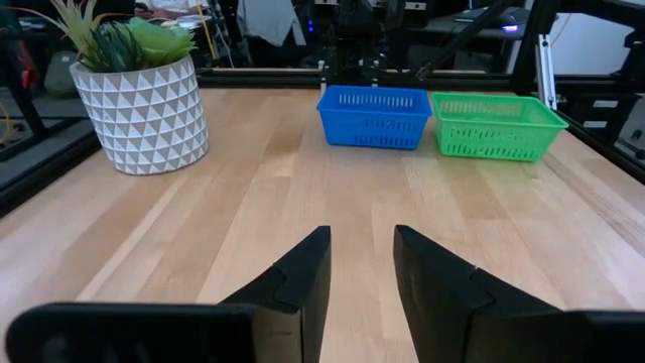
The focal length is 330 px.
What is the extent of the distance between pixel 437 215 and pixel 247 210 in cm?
19.8

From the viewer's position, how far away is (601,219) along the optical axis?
1.084 feet

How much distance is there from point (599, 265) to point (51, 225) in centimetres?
51.5

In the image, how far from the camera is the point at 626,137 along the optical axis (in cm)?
71.2

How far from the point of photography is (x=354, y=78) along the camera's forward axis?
68.5cm

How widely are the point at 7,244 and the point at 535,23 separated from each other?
0.841 meters

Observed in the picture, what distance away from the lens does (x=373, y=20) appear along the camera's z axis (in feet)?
1.642

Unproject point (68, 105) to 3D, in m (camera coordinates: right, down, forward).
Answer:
(-2.352, -0.726, 2.948)

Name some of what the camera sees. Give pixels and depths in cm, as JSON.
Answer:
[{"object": "trays", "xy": [373, 115], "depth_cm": 42.6}]

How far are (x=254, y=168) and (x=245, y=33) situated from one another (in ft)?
9.202

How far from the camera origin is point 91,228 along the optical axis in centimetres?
32.4

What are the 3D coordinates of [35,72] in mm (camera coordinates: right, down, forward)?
(-2754, -1072, 3071)

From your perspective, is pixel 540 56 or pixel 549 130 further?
pixel 540 56

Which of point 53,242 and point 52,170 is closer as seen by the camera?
point 53,242

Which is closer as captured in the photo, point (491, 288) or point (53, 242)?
point (491, 288)

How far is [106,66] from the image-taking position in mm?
347

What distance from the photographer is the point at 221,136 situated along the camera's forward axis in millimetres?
499

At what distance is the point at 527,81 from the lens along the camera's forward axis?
2.177 ft
